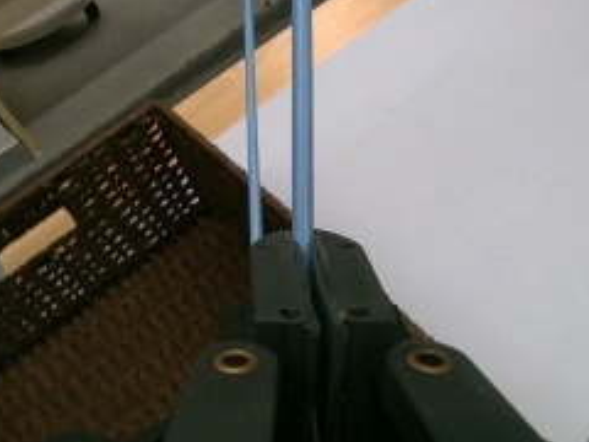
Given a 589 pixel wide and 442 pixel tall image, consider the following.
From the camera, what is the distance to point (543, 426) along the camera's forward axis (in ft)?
1.02

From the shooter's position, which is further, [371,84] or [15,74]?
[15,74]

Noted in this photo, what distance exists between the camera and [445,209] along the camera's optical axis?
405 millimetres

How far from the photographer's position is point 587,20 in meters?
0.49

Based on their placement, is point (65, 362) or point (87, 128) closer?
point (65, 362)

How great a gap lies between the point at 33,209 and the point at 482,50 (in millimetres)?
397

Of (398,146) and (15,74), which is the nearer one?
(398,146)

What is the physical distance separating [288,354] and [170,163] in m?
0.33

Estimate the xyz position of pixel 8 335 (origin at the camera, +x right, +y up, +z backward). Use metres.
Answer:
(-0.214, -0.085, -0.376)

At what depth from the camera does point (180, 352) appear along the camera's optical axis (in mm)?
371

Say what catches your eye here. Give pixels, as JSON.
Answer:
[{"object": "wires", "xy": [300, 99]}]

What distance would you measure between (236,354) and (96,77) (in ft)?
5.61

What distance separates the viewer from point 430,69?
49.1cm

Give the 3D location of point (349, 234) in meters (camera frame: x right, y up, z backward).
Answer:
(0.041, -0.011, -0.409)

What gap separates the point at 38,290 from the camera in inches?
14.73

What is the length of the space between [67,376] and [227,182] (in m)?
0.19

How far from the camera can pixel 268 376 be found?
2.65 inches

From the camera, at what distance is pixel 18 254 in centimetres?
46.4
